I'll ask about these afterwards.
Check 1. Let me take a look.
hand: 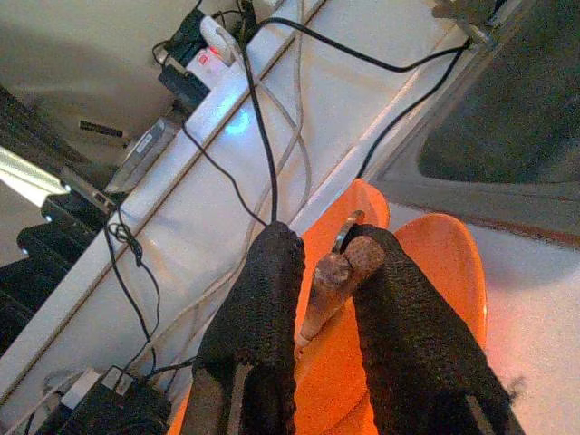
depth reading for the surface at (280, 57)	49 cm.
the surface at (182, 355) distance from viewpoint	53 cm.
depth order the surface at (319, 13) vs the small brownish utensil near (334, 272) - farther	The surface at (319, 13).
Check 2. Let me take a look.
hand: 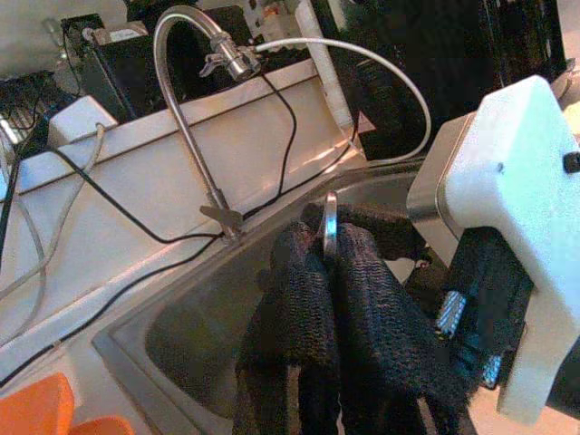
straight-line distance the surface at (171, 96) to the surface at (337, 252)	53 cm.
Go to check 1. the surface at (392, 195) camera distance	38 cm.
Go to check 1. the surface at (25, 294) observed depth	56 cm.
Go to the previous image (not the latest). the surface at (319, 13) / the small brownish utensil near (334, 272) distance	50 cm.
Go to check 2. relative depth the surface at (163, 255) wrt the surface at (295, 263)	51 cm.
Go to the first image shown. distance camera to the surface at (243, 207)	52 cm.
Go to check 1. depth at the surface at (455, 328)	7 cm.
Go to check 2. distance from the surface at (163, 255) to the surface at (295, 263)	56 cm.
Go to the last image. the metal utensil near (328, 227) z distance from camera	8 cm.
